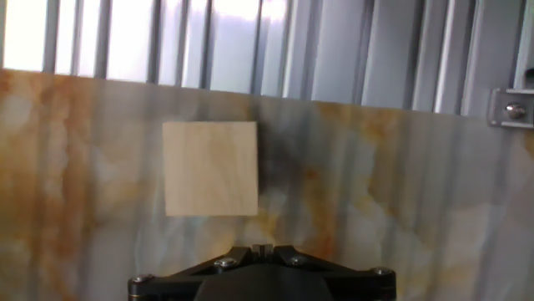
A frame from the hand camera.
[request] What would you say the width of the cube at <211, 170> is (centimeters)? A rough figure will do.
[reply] 6
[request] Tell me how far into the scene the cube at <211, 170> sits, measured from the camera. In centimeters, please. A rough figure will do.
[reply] 24
